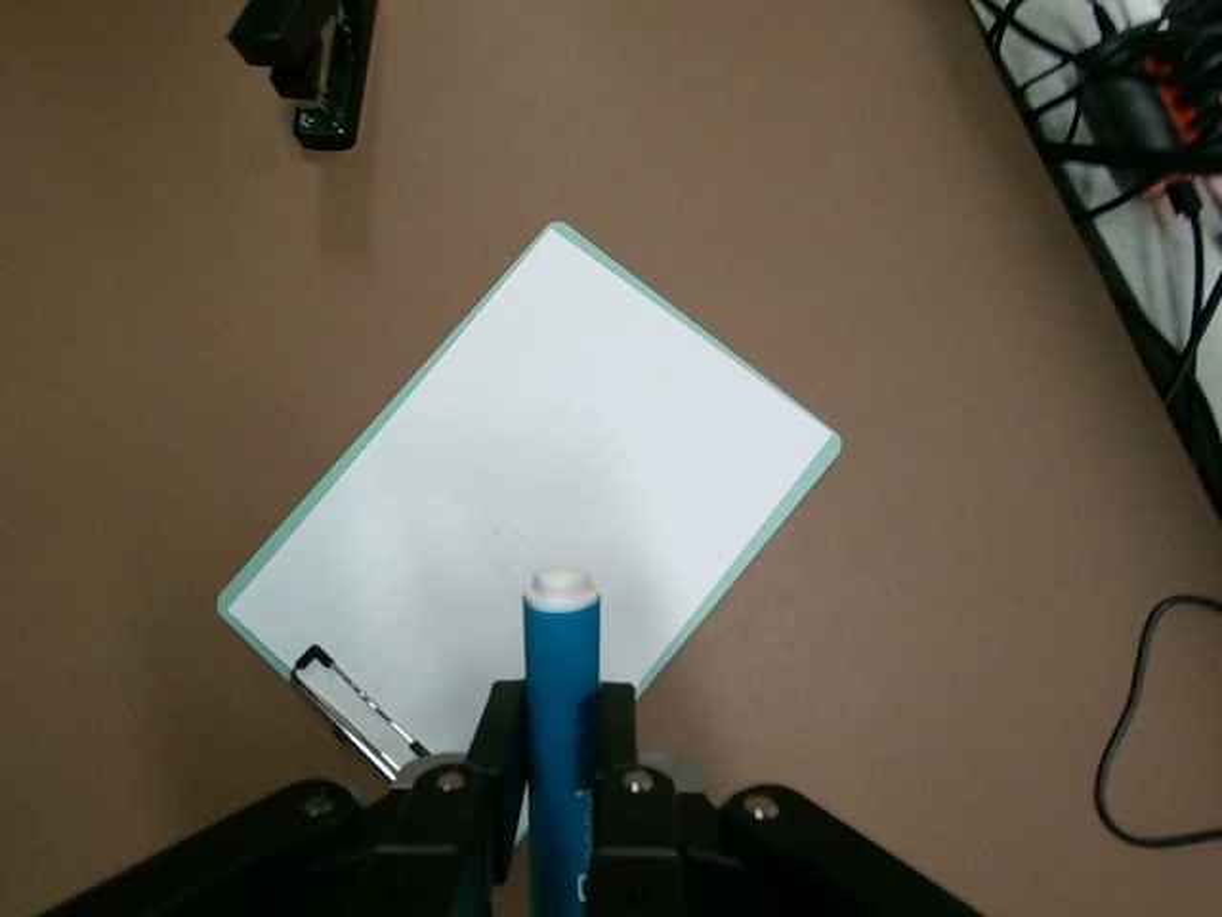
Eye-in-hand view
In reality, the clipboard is 30 centimeters wide.
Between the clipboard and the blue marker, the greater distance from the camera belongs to the clipboard.
